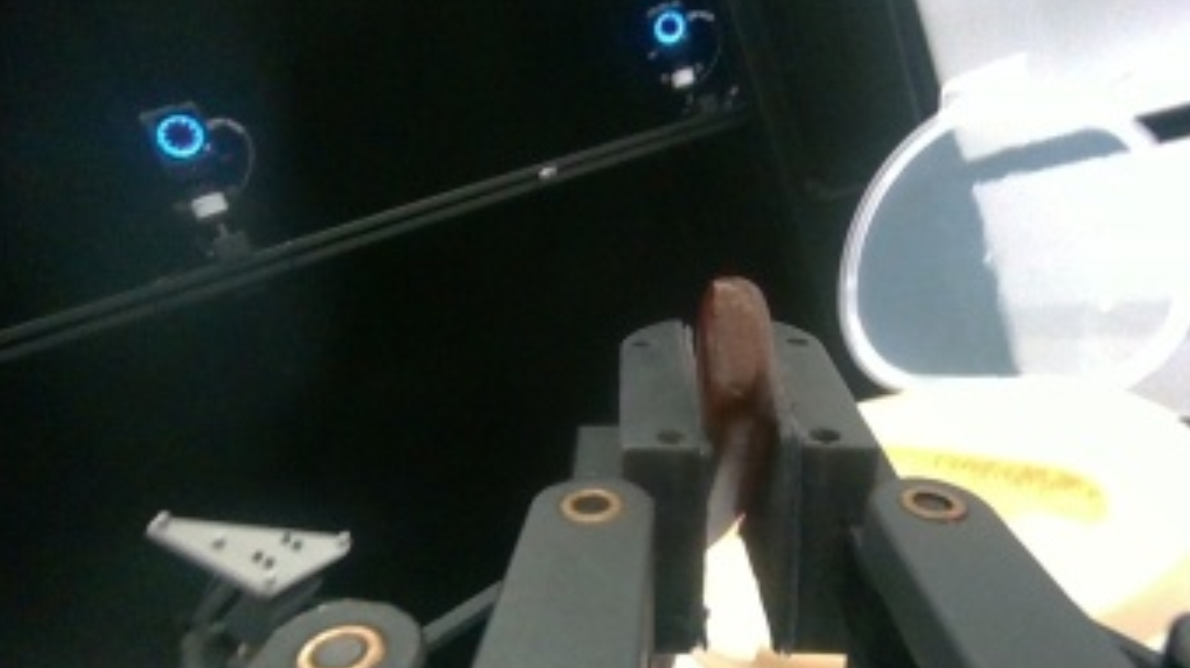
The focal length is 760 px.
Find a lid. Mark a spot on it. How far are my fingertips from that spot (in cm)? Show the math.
Where the fingertips would meet: at (706, 385), depth: about 11.2 cm
Lid: at (1027, 246), depth: about 31.2 cm
Forward = object depth - fingertip depth = 31.2 - 11.2 = 20.0 cm
Right of the fingertips: about 14.8 cm
Down from the fingertips: about -4.6 cm
Distance = sqrt(forward^2 + right^2 + down^2) = sqrt(20.0^2 + 14.8^2 + (-4.6)^2) = 25.3 cm
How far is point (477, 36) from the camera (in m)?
1.29
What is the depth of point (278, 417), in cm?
112.0
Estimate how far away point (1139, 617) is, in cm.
20.2
